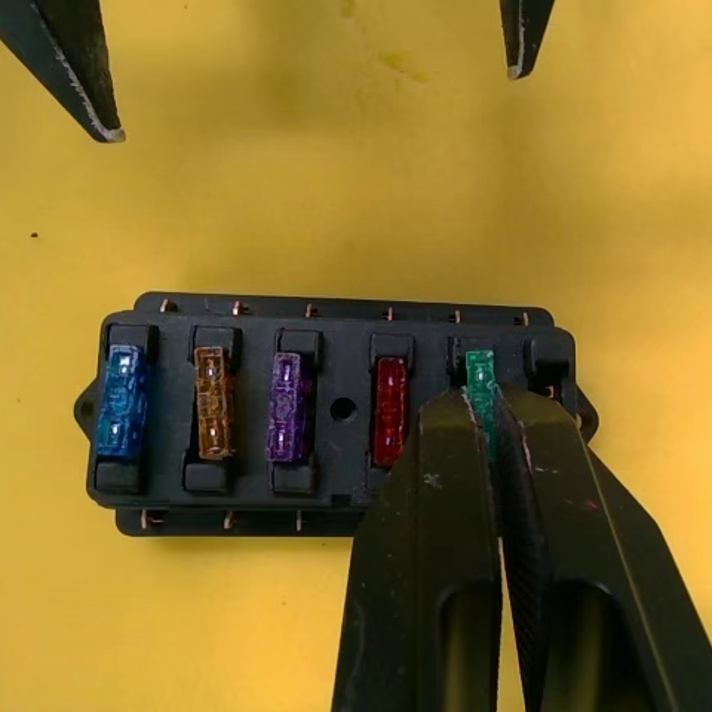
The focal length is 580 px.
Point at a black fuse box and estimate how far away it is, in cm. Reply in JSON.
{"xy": [174, 493], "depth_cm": 10.7}
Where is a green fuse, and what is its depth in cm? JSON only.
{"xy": [481, 377], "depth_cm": 10.7}
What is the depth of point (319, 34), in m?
0.15
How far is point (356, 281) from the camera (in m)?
0.14
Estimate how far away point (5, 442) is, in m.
0.13
